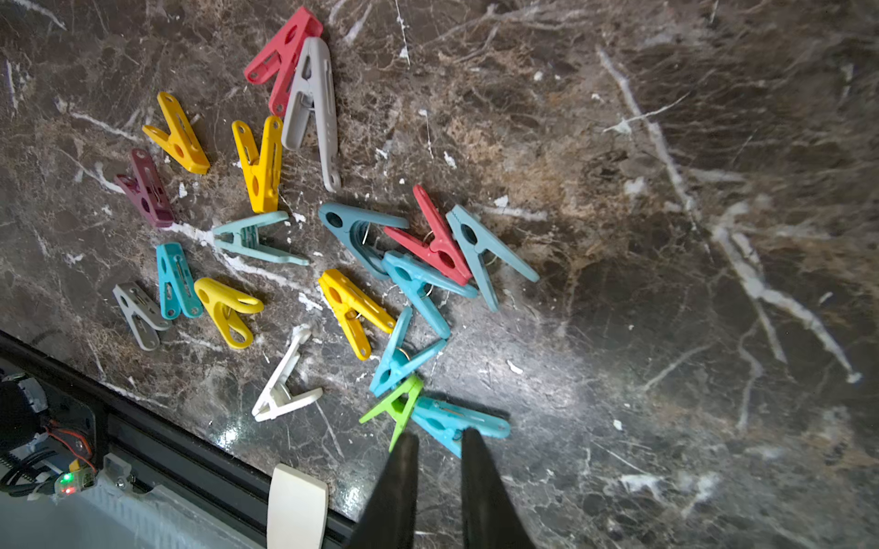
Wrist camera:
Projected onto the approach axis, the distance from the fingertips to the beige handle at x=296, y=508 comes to 70 mm.
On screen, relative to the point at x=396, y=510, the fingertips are higher.
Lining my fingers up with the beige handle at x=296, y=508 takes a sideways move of 107 mm left.
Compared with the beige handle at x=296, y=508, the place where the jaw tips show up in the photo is higher.
